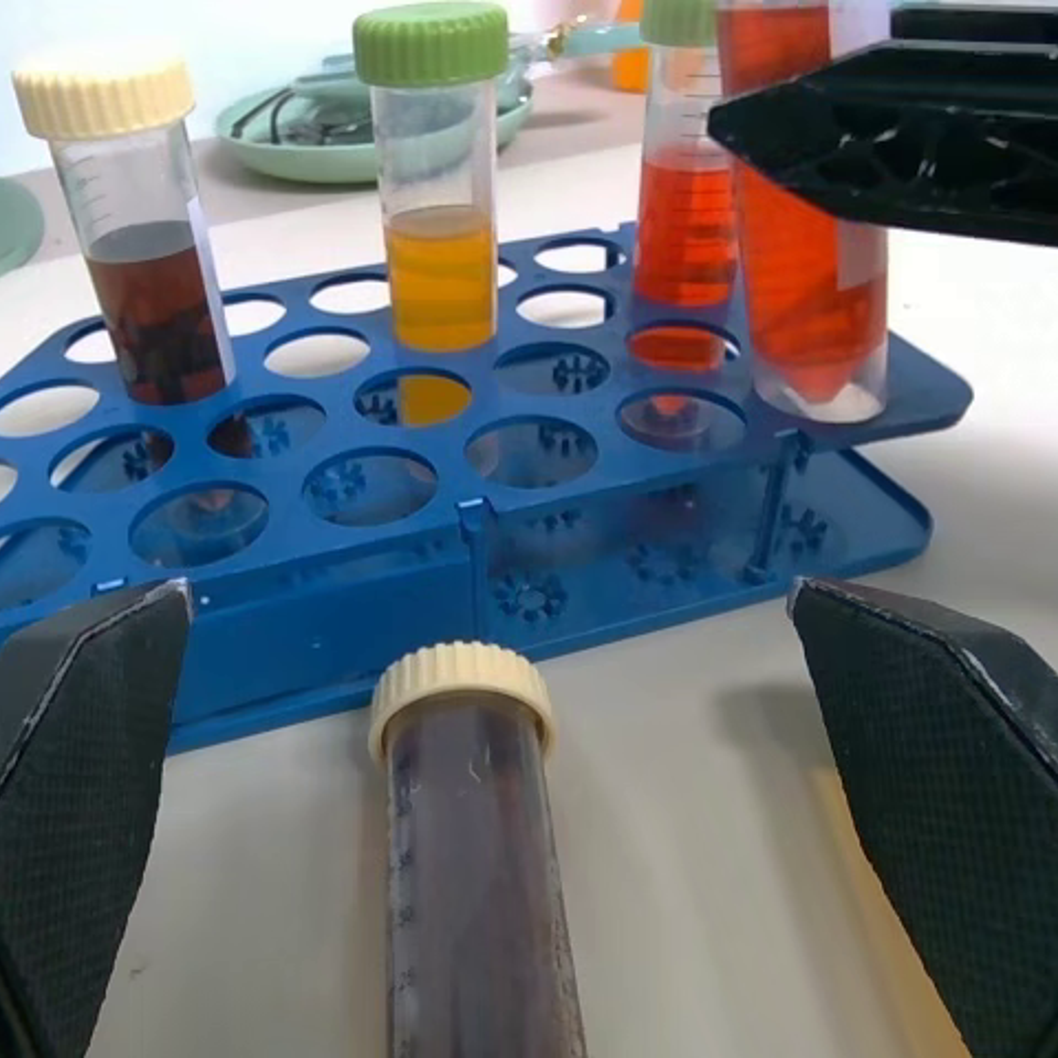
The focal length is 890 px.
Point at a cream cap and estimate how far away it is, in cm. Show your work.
Location: (117, 89)
Edge pixels: (21, 105), (189, 77)
Apparent size = √((189 − 21)² + (105 − 77)²) = 170 px
True size ≈ 3.4 cm
Distance from the camera = focal length × true size / apparent size = 890 × 3.4 / 170 = 17.8 cm
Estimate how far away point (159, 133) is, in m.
0.183
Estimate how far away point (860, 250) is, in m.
0.166
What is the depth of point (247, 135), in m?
0.539
